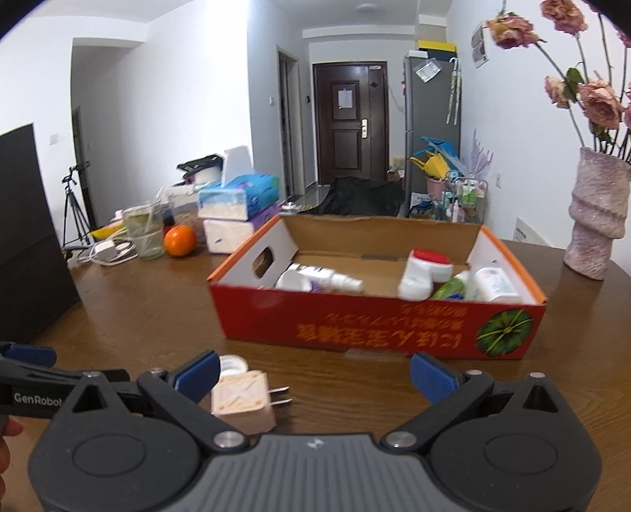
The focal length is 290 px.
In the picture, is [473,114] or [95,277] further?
[473,114]

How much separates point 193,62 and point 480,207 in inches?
116.37

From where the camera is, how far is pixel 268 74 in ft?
8.385

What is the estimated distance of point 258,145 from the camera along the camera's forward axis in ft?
8.796

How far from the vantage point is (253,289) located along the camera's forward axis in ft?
0.850

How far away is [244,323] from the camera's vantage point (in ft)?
0.938

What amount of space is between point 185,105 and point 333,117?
2518 millimetres

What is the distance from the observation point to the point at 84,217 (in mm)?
1932

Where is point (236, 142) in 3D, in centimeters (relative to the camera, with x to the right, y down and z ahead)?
(-76.8, -137.2, 252.1)

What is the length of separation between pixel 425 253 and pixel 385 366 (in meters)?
0.163

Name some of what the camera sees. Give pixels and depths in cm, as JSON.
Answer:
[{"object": "red box", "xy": [375, 327], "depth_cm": 25.6}, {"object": "white bottle", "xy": [495, 284], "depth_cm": 25.4}, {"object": "tan plug", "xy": [243, 406], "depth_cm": 19.2}, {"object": "spray bottle", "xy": [327, 278], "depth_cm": 36.3}]

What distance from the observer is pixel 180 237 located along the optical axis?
0.495m

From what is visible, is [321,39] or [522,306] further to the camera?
[321,39]

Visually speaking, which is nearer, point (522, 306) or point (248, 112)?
point (522, 306)

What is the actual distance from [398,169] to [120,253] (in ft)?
14.027

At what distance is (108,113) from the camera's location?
2.569 metres

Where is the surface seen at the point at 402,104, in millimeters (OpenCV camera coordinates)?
(1310, -2760, 3756)

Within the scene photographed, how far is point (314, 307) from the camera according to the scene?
25.7 cm
